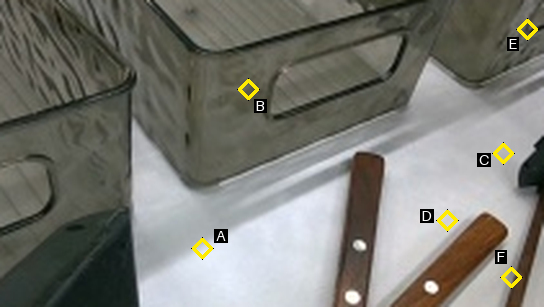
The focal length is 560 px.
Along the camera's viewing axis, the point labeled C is 314 mm out.
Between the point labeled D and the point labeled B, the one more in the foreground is the point labeled B.
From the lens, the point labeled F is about 251 mm away.
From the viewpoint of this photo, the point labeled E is 347 mm away.
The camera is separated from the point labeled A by 238 mm.
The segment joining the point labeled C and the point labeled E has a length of 88 mm.
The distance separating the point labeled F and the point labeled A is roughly 143 mm.
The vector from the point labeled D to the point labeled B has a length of 120 mm.
